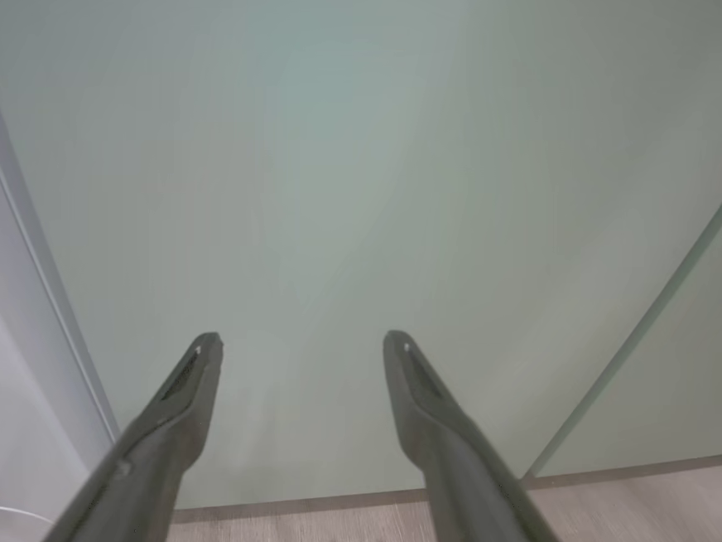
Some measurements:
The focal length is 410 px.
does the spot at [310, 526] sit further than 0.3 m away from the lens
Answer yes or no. yes
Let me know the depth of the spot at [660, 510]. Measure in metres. about 0.580 m
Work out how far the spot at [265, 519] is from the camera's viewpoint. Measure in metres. about 0.473 m
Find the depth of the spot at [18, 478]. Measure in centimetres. about 28.3 cm
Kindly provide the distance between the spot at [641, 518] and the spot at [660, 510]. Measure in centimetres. about 3.9 cm
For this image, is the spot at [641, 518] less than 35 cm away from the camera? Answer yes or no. no
